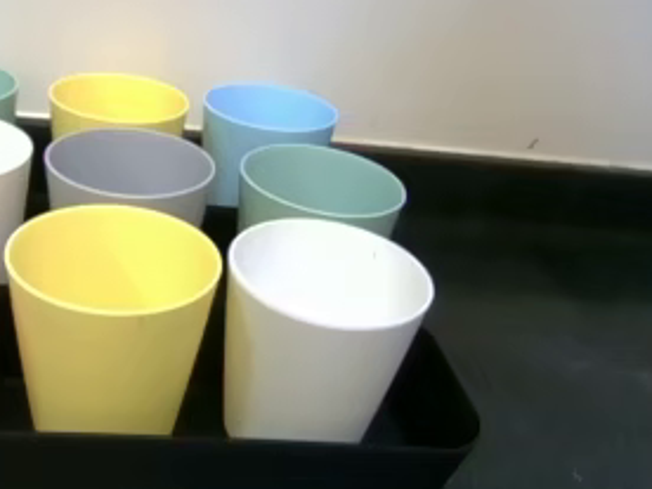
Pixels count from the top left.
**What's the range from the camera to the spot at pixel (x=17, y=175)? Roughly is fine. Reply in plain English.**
The camera is 12 inches from the spot at pixel (x=17, y=175).

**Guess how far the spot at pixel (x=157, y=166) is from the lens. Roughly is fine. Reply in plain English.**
14 inches.

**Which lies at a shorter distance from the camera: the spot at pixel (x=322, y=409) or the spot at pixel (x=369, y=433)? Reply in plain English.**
The spot at pixel (x=322, y=409) is in front.

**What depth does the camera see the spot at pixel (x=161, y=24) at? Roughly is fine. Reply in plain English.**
I'd say 18 inches.

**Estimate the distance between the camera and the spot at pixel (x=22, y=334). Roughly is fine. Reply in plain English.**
10 inches, roughly.

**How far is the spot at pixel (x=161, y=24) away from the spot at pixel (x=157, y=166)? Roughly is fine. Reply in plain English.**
Estimated: 5 inches.

